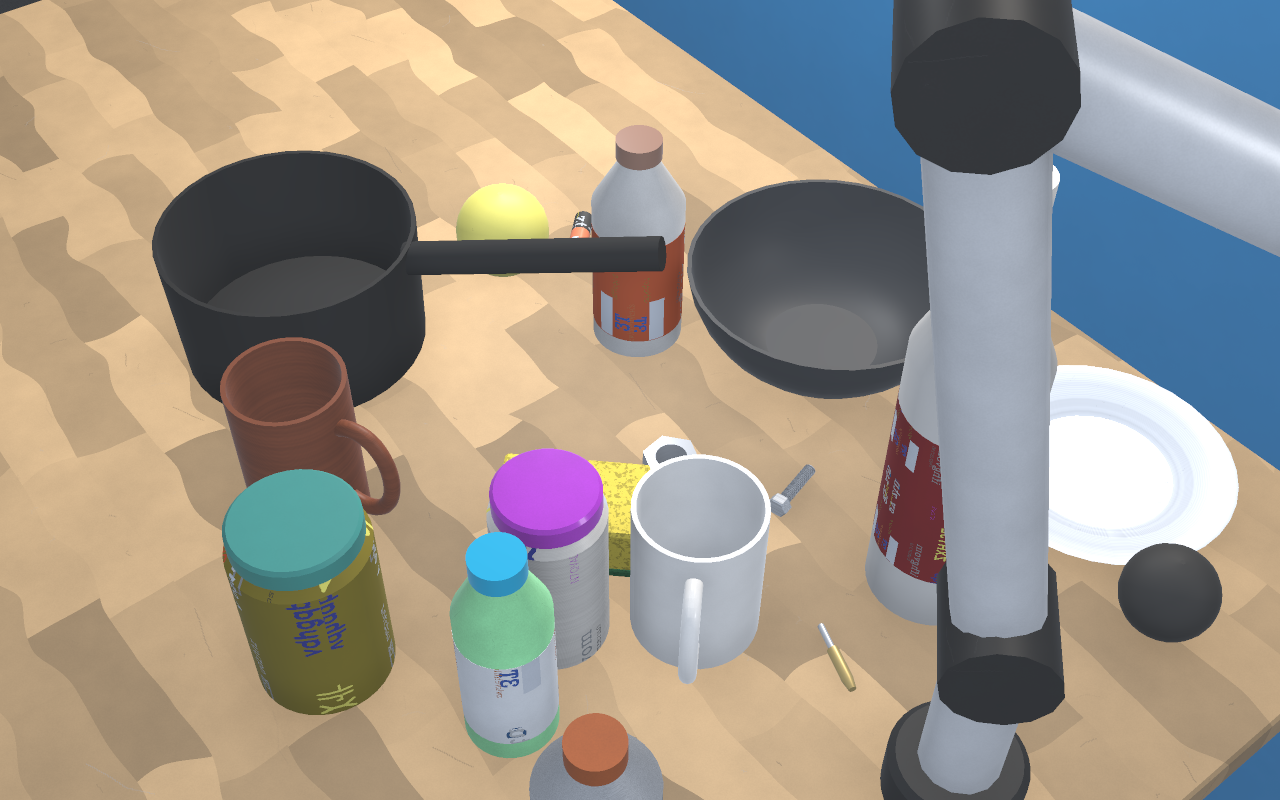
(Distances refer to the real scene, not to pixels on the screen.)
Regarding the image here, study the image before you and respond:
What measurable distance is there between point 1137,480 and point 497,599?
1.469ft

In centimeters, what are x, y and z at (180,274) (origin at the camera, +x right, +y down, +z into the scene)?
(-31.3, -8.5, 99.9)

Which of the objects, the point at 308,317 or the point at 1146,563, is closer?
the point at 1146,563

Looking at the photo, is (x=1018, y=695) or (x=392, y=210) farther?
(x=392, y=210)

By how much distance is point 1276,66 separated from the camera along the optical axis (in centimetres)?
107.9

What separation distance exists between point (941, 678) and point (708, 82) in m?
0.711

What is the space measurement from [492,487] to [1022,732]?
0.323 metres

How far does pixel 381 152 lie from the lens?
1.176m

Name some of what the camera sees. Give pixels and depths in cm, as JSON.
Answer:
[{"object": "bolt", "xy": [790, 491], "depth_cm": 92.1}, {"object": "mug", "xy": [312, 439], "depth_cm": 83.3}]

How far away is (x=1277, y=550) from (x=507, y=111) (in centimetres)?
67.8

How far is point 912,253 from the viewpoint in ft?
3.390

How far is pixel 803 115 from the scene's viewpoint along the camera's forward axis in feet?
5.120

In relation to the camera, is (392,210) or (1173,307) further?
(1173,307)

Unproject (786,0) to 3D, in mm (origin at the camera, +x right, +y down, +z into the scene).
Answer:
(149, -407, 1498)

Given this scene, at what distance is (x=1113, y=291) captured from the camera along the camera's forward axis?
1.312 m

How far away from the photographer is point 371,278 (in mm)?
1065

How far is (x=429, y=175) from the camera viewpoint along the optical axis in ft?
3.793

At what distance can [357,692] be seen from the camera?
2.649ft
